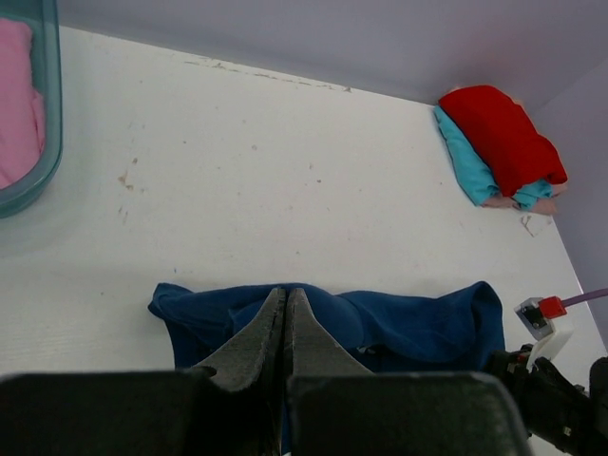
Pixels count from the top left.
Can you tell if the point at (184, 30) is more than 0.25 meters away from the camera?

yes

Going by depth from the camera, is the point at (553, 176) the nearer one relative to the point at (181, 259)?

no

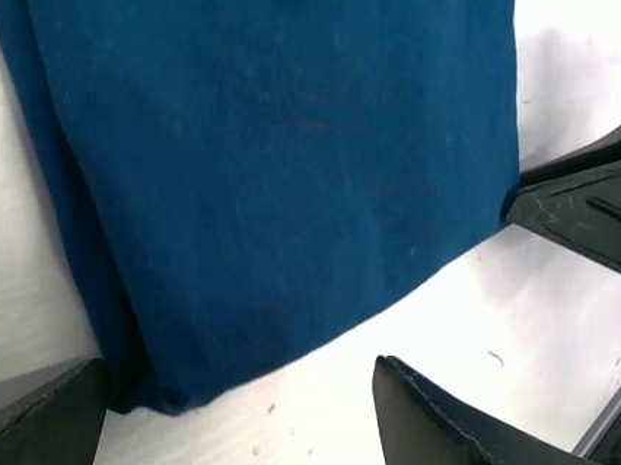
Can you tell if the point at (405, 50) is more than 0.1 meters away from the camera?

yes

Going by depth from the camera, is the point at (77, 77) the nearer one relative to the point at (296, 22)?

yes

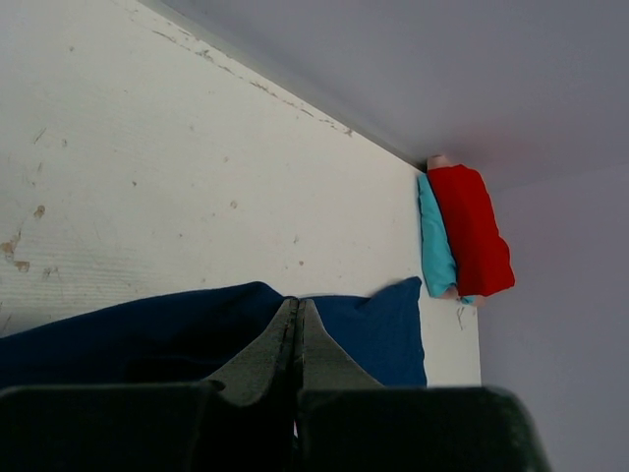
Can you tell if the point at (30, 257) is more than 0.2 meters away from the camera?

yes

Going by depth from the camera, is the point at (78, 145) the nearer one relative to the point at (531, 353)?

yes

